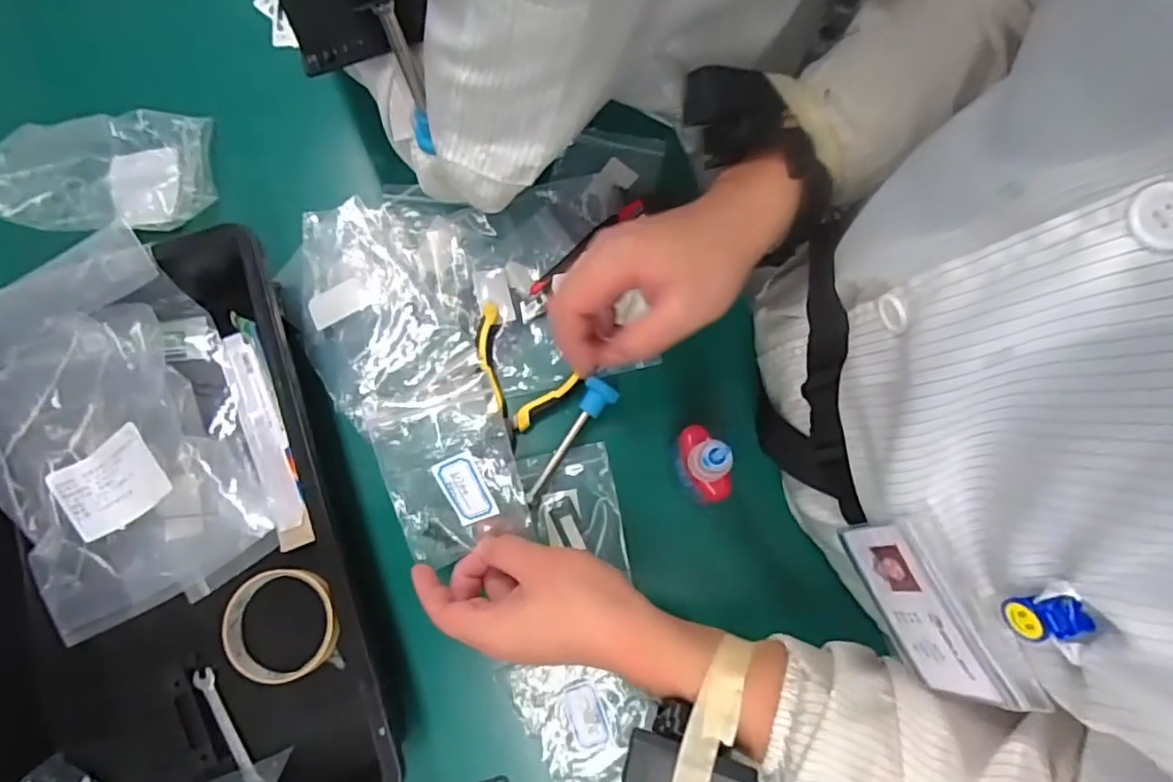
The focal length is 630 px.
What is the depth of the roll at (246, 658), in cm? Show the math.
Edges: (279, 567), (279, 686)
True size across the view ≈ 9.1 cm
Size in the image = 686 - 567 = 119 px
Distance from the camera = focal length * true size / size in the image = 630 * 9.1 / 119 = 48.2 cm
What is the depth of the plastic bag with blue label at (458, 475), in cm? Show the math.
Edges: (403, 420), (456, 562)
True size across the view ≈ 11.0 cm
Size in the image = sqrt((456 - 403)^2 + (562 - 420)^2) = 152 px
Distance from the camera = focal length * true size / size in the image = 630 * 11.0 / 152 = 45.6 cm
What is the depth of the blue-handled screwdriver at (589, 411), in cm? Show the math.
Edges: (614, 387), (526, 500)
True size across the view ≈ 11.7 cm
Size in the image = sqrt((614 - 526)^2 + (500 - 387)^2) = 143 px
Distance from the camera = focal length * true size / size in the image = 630 * 11.7 / 143 = 51.5 cm
